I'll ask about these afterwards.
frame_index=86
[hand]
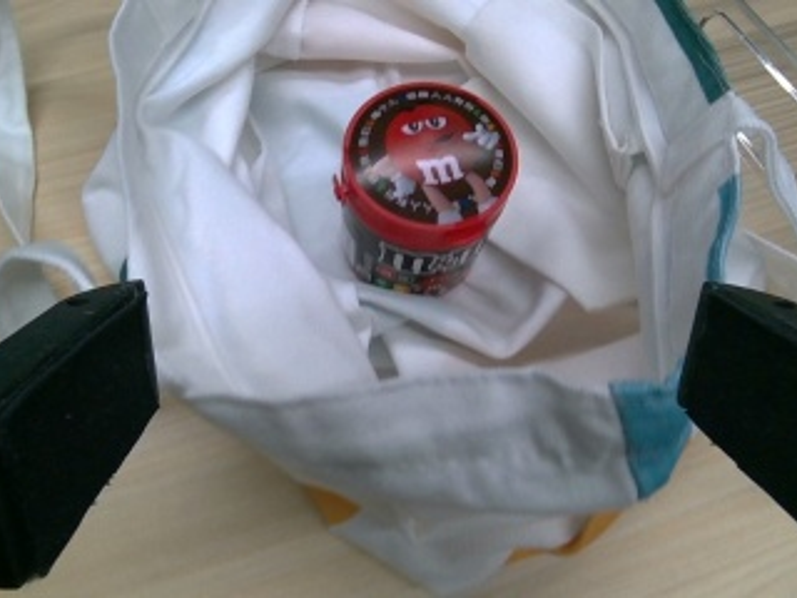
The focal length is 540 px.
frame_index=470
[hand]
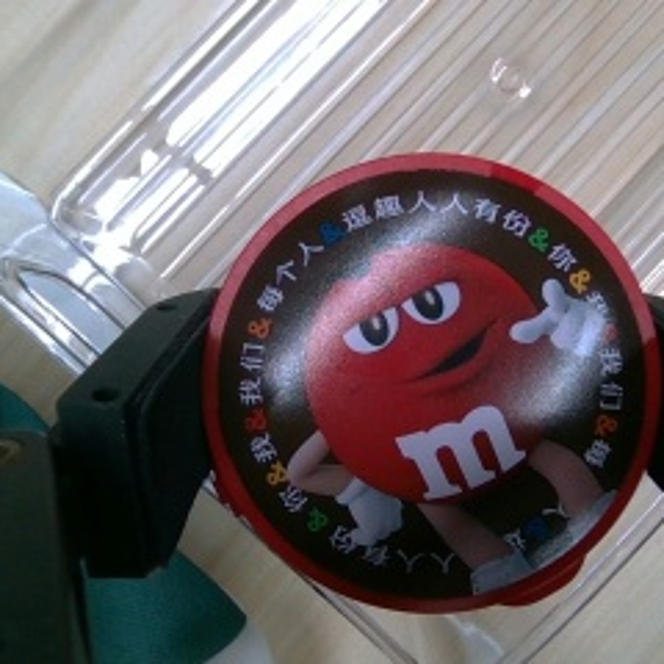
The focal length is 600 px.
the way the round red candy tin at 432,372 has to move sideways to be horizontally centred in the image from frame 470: left.
